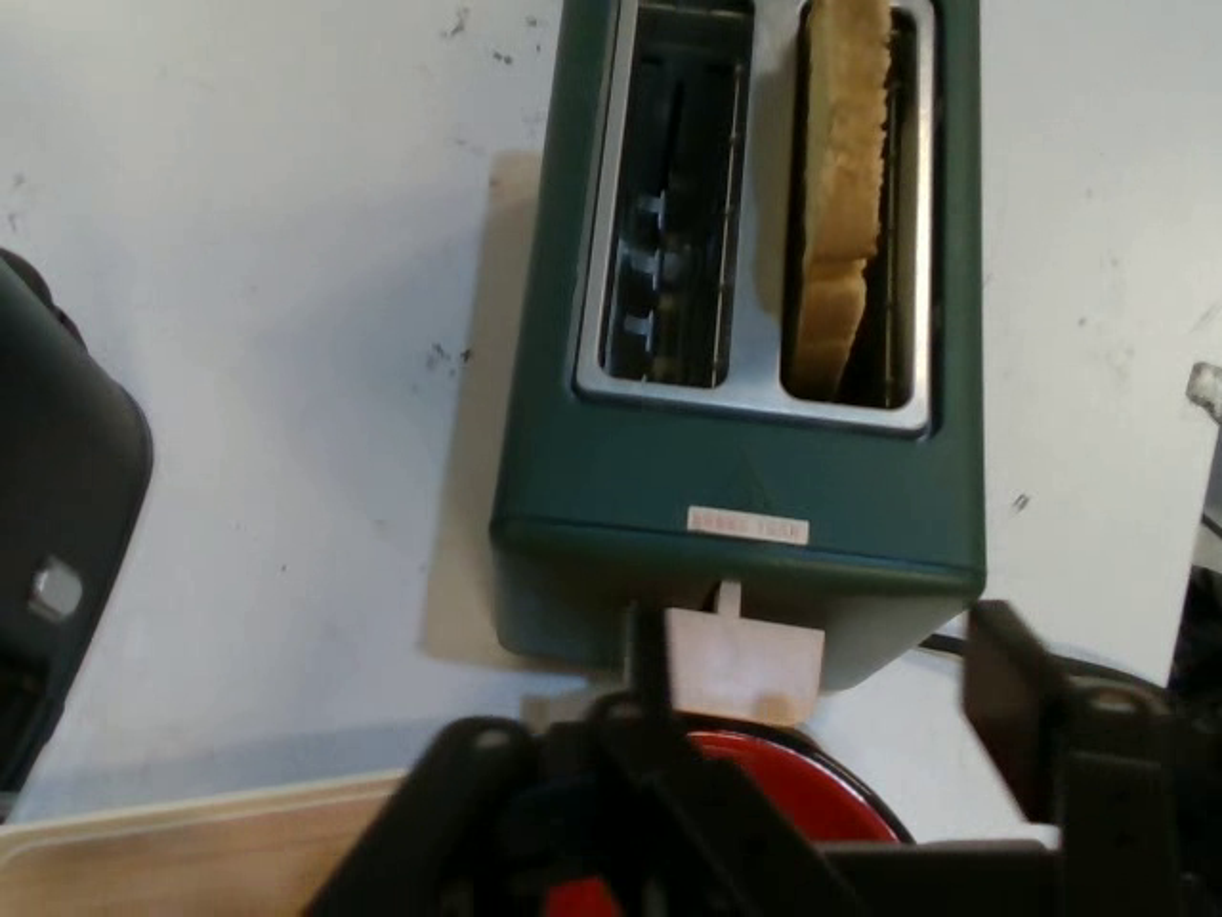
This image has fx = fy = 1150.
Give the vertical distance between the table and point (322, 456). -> 0.0 cm
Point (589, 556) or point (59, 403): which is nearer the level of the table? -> Point (59, 403)
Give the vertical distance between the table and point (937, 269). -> 15.7 cm
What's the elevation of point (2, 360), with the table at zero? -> 11.6 cm
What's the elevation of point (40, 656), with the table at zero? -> 3.5 cm
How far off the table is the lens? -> 43.1 cm
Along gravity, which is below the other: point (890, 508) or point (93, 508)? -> Point (93, 508)
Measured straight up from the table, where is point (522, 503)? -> 15.5 cm
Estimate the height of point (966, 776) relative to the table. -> 0.0 cm
